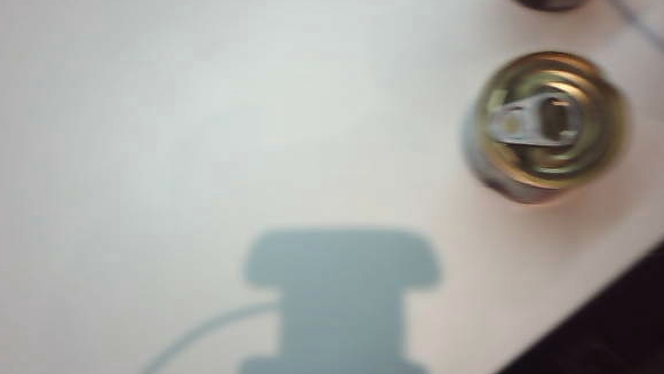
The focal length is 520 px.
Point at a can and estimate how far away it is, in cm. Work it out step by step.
Pixel: (548, 121)
Opposite edges: (496, 73), (588, 180)
Apparent size = √((588 − 496)² + (180 − 73)²) = 141 px
Physical size ≈ 5.3 cm
Distance = focal length × physical size ÷ apparent size = 520 × 5.3 ÷ 141 = 19.5 cm
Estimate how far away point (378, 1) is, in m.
0.256
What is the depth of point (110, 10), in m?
0.283
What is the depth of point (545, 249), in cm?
22.4
